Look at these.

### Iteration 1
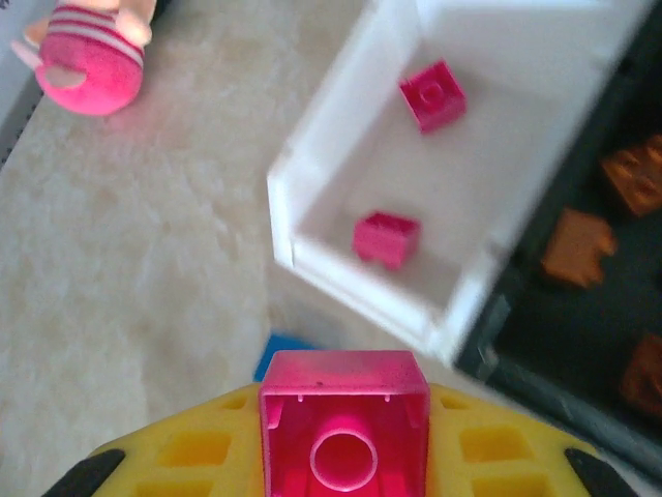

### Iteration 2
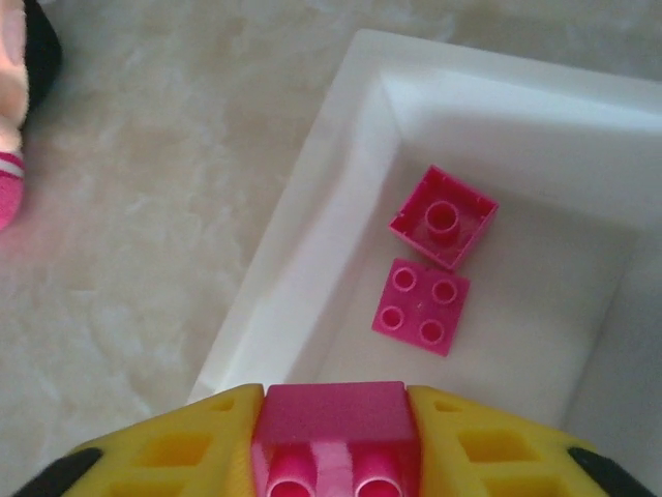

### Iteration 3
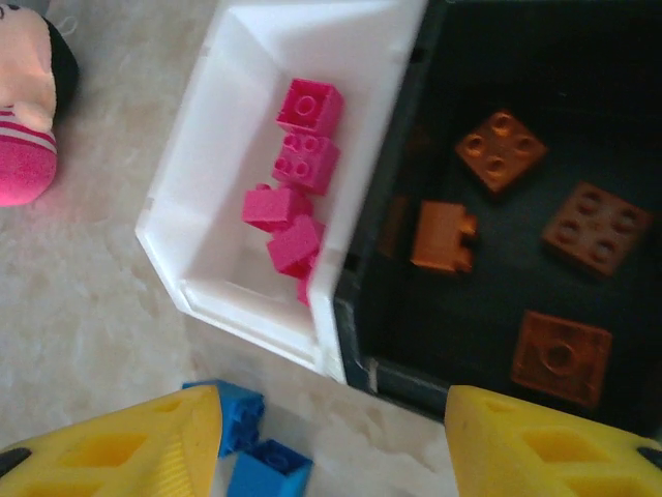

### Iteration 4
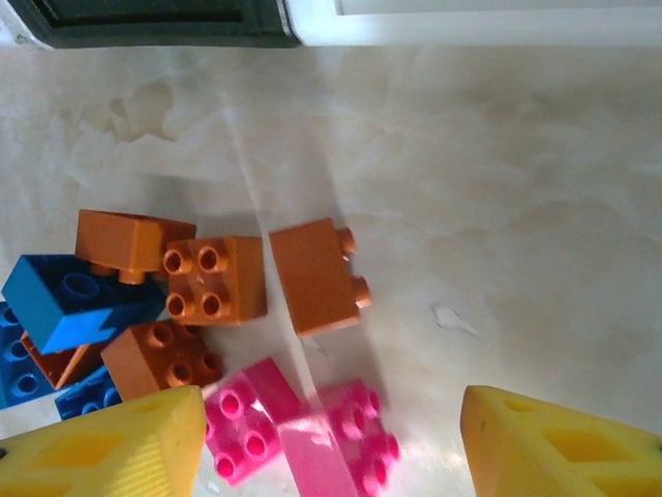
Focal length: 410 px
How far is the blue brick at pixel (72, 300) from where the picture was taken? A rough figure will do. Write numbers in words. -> fifteen centimetres
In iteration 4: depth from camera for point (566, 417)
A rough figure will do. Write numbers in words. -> seven centimetres
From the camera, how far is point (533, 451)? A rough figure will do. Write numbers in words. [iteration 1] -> six centimetres
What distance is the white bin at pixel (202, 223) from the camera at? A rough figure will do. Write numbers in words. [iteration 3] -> twenty-four centimetres
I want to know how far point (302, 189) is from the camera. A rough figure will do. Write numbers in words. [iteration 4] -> fifteen centimetres
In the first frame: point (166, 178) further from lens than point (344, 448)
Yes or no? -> yes
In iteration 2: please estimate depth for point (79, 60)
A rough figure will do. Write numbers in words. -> twenty-nine centimetres
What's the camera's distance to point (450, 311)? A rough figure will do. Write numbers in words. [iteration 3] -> twenty-one centimetres
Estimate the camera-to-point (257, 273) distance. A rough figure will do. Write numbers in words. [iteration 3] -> twenty-seven centimetres
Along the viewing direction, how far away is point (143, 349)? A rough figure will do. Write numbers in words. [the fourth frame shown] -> fifteen centimetres
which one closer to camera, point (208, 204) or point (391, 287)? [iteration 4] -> point (391, 287)
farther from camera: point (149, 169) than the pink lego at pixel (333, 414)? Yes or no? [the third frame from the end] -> yes
